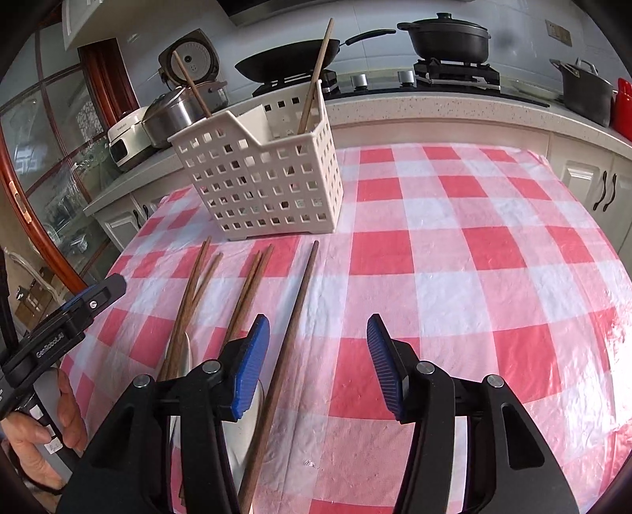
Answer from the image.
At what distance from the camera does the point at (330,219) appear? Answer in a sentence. It's 24.0 centimeters away.
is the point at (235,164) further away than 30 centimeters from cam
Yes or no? No
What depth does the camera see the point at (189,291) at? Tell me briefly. About 24.1 centimeters from the camera.
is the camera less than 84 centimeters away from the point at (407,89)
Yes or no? Yes
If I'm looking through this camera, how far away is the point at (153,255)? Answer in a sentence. It's 33.1 centimeters away.
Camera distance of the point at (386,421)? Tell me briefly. Somewhere near 12.0 centimeters.
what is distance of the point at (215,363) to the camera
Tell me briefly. Estimated at 7.9 centimeters.
